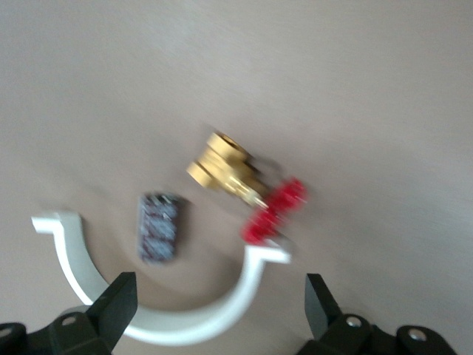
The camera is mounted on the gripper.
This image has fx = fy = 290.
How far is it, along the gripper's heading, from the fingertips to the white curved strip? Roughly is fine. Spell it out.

Sixty-three millimetres

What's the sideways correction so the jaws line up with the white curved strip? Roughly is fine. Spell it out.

Left sixty-one millimetres

